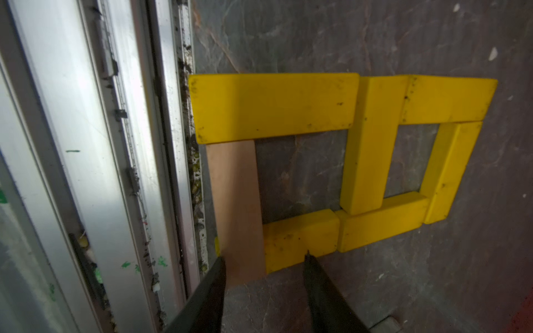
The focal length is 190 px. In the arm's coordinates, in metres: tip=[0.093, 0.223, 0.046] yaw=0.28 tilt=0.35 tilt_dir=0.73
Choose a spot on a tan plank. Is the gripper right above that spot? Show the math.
Tan plank: at (236, 201)
Going straight down, the gripper lands at: (254, 240)
Error right in the image ~ -0.009 m
Error up in the image ~ 0.026 m
Image right, in the arm's axes = (cos(yaw), sin(yaw)) = (cos(0.28), sin(0.28)) = (0.961, 0.276)
Image up, in the arm's axes = (-sin(yaw), cos(yaw)) = (-0.276, 0.961)
Move = error right * image right + error up * image up = -0.009 * (0.961, 0.276) + 0.026 * (-0.276, 0.961) = (-0.016, 0.023) m
Target = tip + move = (0.093, 0.223) + (-0.016, 0.023) = (0.077, 0.246) m
Distance to move = sqrt((-0.016)**2 + 0.023**2) = 0.028 m
Lined up (within 0.02 m)? 0.028 >= 0.02, so no
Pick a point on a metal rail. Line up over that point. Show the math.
Metal rail: at (86, 144)
Going straight down, the gripper lands at: (254, 240)
Error right in the image ~ -0.078 m
Error up in the image ~ 0.058 m
Image right, in the arm's axes = (cos(yaw), sin(yaw)) = (cos(0.28), sin(0.28)) = (0.961, 0.276)
Image up, in the arm's axes = (-sin(yaw), cos(yaw)) = (-0.276, 0.961)
Move = error right * image right + error up * image up = -0.078 * (0.961, 0.276) + 0.058 * (-0.276, 0.961) = (-0.091, 0.034) m
Target = tip + move = (0.093, 0.223) + (-0.091, 0.034) = (0.002, 0.257) m
Distance to move = sqrt((-0.091)**2 + 0.034**2) = 0.097 m
Lined up to begin with (within 0.02 m)? 0.097 >= 0.02, so no
